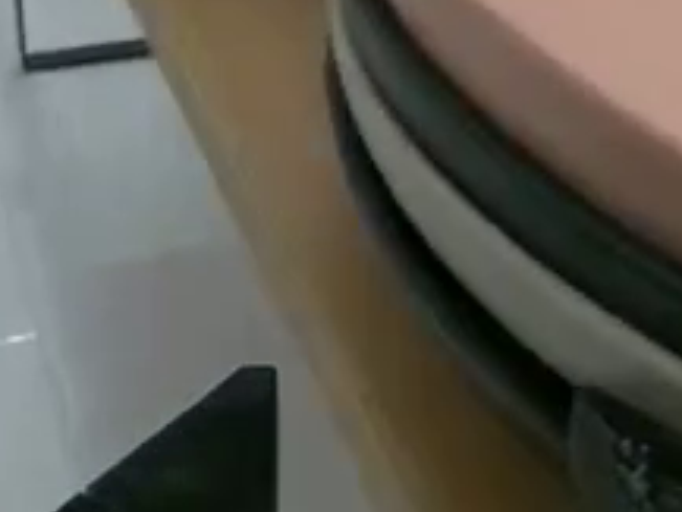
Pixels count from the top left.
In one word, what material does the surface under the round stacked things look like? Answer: Wood
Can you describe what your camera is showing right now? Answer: I see a stack of round, plate-like things in pink, dark green or grey, and beige, with a dark layer underneath, resting on a brown wooden-looking surface. A pale, shiny floor is visible on the left, with part of a thin dark frame at the top. A black angular shape, probably part of my gripper, pokes in at the bottom.
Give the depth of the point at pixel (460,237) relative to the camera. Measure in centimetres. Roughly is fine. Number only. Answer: 11
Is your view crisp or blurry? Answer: It's blurry, with soft edges and little fine detail.
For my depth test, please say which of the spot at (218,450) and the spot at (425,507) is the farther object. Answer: spot at (425,507)
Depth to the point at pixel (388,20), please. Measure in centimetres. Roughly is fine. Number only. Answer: 12
